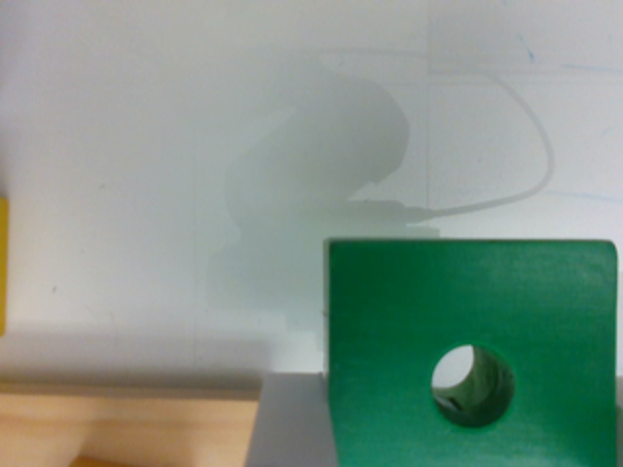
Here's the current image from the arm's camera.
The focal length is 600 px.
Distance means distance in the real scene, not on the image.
Going straight from point column 148, row 320 to point column 320, row 314 covers 6 cm.
The distance from point column 487, row 199 to point column 561, row 100 is 4 cm.
The distance from the camera to point column 561, row 100 comes out to 22 cm.
